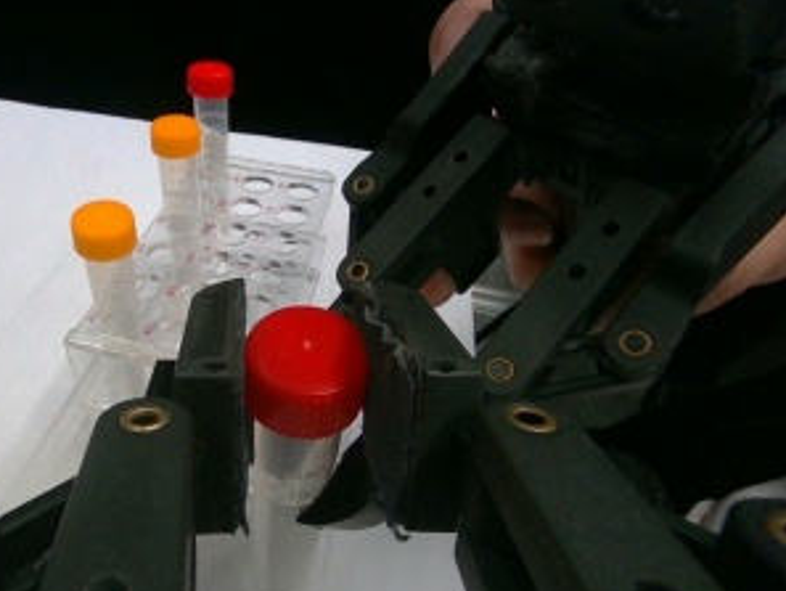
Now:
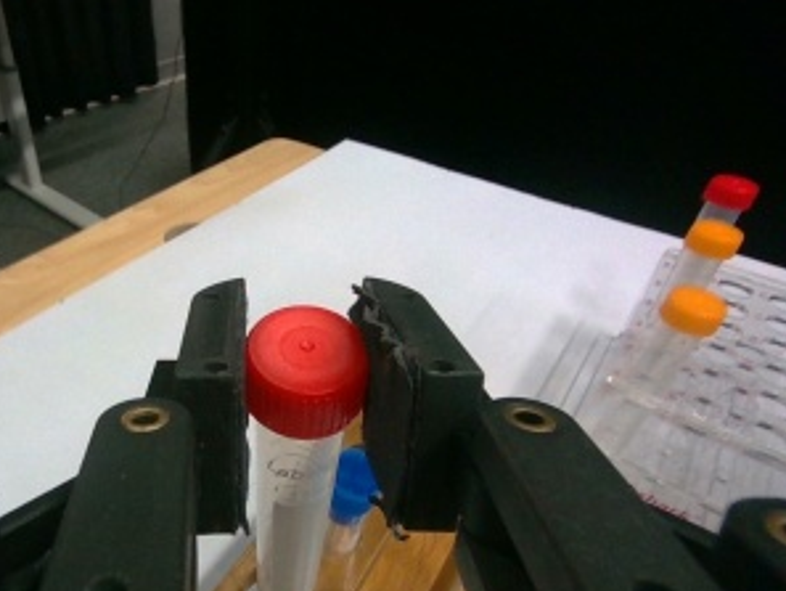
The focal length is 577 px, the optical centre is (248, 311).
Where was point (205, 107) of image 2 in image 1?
out of view
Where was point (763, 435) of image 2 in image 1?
hidden
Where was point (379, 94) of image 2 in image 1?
[33, 35]
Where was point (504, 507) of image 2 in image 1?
on the gripper
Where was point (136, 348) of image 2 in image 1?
out of view
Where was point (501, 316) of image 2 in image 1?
[76, 265]
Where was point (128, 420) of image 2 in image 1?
on the gripper
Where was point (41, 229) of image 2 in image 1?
out of view
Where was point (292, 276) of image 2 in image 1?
out of view
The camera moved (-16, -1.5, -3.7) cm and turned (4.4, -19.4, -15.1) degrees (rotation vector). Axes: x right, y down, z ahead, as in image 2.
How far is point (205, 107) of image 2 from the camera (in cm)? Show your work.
Same point in image 1: out of view, so can't triangulate
Depth by eye ~ 156.0 cm
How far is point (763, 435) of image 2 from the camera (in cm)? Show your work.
Same point in image 1: hidden, so can't triangulate
Depth by eye ~ 24.5 cm
